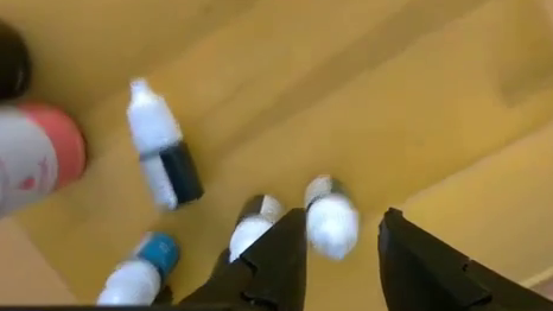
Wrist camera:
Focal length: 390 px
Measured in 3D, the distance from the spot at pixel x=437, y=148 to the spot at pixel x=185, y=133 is 10.5 centimeters.
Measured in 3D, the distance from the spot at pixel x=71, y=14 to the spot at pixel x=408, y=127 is 14.0 centimeters.
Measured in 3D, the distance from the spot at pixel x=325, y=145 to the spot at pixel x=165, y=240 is 7.8 centimeters.
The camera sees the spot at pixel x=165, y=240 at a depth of 16.6 centimeters.
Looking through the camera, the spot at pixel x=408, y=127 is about 15.5 centimeters away.
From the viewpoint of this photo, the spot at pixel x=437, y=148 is 15.5 centimeters away.
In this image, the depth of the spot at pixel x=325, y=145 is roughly 15.9 centimeters.
